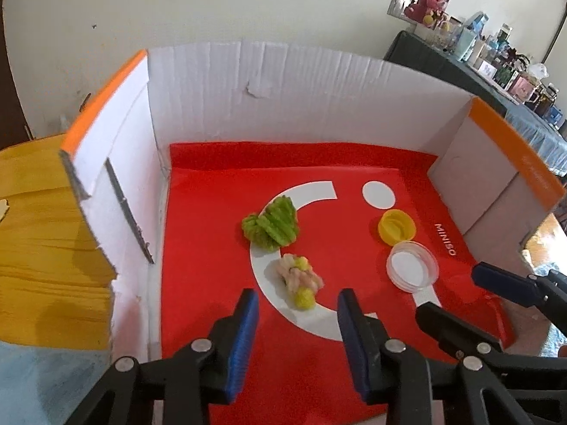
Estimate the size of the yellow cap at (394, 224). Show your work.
True size ≈ 2.8 cm
Edges: (389, 209), (401, 242)
Apparent size = √((401 - 389)² + (242 - 209)²) = 35 px
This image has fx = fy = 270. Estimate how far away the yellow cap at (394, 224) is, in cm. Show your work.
Depth = focal length · true size / apparent size = 270 · 2.8 / 35 = 21.6 cm
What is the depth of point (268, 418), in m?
0.113
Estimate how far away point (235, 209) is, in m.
0.191
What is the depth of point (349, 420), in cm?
11.7
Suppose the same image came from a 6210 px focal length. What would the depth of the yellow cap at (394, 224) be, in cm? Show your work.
Depth = focal length · true size / apparent size = 6210 · 2.8 / 35 = 496.8 cm
